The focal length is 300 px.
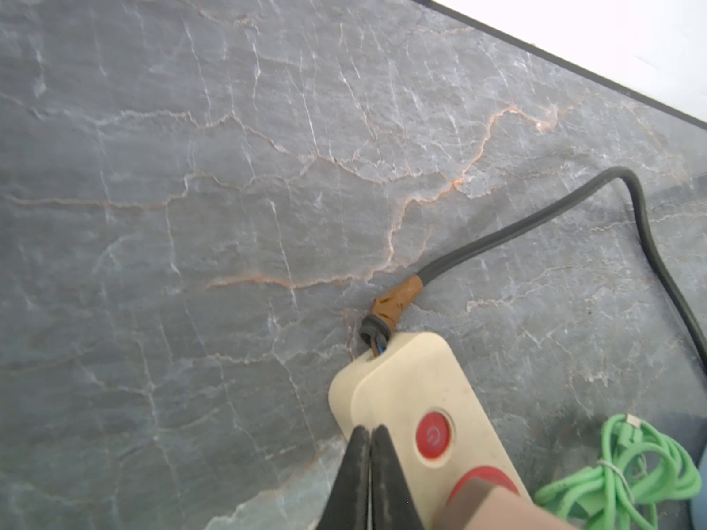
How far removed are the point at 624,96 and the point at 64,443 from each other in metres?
0.425

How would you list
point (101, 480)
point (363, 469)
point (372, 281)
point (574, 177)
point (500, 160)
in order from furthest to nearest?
1. point (574, 177)
2. point (500, 160)
3. point (372, 281)
4. point (101, 480)
5. point (363, 469)

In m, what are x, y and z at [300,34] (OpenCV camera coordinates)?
(-0.027, -0.111, 0.156)

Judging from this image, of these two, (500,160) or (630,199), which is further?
(630,199)

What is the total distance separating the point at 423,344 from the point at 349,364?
36mm

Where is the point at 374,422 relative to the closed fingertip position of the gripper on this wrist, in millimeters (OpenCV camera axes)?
(1, -3, 1)

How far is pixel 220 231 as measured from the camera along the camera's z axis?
12.3 cm

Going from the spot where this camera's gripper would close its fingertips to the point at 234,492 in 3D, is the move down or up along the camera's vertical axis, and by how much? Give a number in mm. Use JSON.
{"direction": "down", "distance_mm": 24}

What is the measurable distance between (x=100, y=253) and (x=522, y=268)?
0.663 ft

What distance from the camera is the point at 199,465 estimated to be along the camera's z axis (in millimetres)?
105

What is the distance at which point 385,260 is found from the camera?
145 mm

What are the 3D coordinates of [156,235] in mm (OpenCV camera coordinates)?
(-73, -10, 116)

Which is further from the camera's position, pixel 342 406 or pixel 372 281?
pixel 372 281

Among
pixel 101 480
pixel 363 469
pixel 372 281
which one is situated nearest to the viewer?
pixel 363 469

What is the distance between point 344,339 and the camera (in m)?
0.130

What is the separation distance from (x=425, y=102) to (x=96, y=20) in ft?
0.504

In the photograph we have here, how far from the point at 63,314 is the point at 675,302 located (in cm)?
36.7

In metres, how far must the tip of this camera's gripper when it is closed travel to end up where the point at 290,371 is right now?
0.042

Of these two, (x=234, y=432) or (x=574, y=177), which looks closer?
(x=234, y=432)

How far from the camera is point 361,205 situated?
14.7 centimetres

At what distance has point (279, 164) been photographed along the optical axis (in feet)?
0.451

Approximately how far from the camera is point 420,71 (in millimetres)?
179

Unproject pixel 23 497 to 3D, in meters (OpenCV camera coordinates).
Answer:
(-0.095, 0.063, 0.091)

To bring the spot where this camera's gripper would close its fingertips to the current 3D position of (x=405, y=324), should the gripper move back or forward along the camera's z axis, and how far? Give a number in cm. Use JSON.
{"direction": "forward", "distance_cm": 4.7}

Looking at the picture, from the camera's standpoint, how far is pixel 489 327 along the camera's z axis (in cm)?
15.7

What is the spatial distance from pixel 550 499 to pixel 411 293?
106 millimetres

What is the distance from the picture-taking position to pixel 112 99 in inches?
4.76
